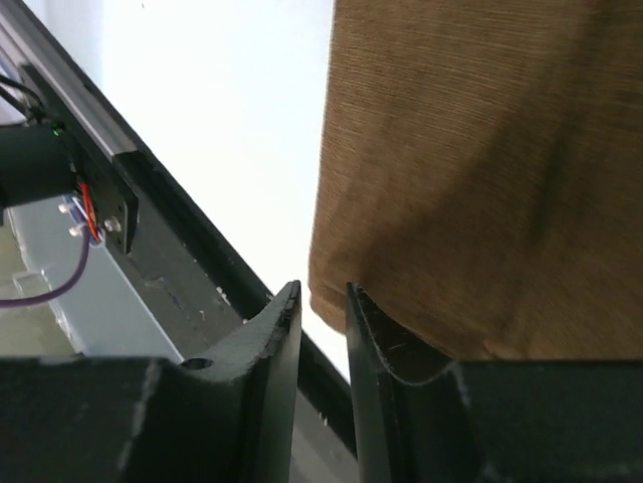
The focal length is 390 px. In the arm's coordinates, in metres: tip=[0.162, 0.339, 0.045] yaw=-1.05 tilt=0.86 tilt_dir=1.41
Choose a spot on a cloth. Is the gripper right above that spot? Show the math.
Cloth: at (480, 193)
Where the gripper would land: (350, 269)
Offset right in the picture ≈ 0.047 m
Offset up in the picture ≈ 0.040 m
Picture right, in the arm's axes = (cos(yaw), sin(yaw)) = (cos(-1.05), sin(-1.05)) = (0.498, -0.867)
Picture up, in the arm's axes = (-sin(yaw), cos(yaw)) = (0.867, 0.498)
Move = offset right · picture right + offset up · picture up = 0.047 · (0.498, -0.867) + 0.040 · (0.867, 0.498) = (0.058, -0.021) m
Goal = tip + move = (0.162, 0.339) + (0.058, -0.021) = (0.220, 0.318) m
Distance to move = √(0.058² + (-0.021)²) = 0.062 m
Lined up (within 0.02 m)? 0.062 ≥ 0.02, so no
